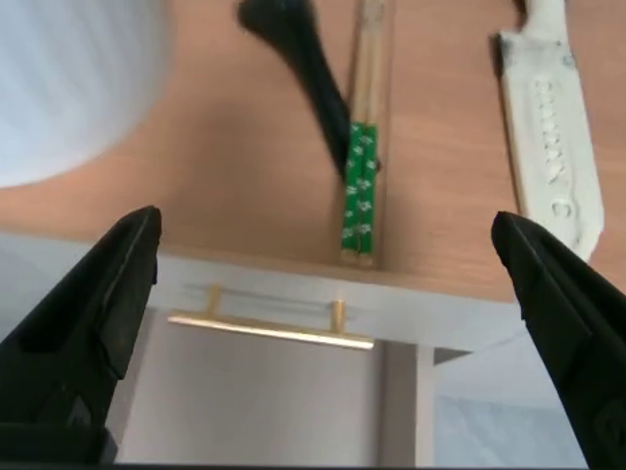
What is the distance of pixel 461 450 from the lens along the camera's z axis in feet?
2.956

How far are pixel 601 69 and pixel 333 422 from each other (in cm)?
47.2

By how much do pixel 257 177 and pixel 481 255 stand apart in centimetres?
12.6

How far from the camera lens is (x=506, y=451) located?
910 millimetres

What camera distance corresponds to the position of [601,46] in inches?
12.84

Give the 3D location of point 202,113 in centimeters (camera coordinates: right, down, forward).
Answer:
(-6.2, -6.8, 24.6)

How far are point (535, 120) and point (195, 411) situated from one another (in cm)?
49.9

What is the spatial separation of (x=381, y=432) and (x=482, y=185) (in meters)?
0.422

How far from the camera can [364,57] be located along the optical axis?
0.287m

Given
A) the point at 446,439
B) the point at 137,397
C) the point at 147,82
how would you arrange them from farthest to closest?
the point at 446,439 > the point at 137,397 > the point at 147,82

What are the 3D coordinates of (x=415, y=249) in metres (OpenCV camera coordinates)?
(0.053, 0.008, 0.234)

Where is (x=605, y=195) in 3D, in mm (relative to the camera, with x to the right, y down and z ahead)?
(174, -23, 269)

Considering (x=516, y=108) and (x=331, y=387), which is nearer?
(x=516, y=108)

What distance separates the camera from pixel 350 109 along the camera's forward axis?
26.8cm

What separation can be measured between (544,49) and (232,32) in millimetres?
206

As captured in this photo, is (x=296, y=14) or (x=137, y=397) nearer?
(x=296, y=14)

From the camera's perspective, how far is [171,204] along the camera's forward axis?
224mm

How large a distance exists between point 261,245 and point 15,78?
4.84 inches

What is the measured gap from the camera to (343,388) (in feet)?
1.909

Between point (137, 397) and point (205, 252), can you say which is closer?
point (205, 252)

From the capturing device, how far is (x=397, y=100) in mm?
276

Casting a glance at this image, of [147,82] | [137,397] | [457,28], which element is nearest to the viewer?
[147,82]

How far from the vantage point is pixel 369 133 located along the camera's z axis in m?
0.250
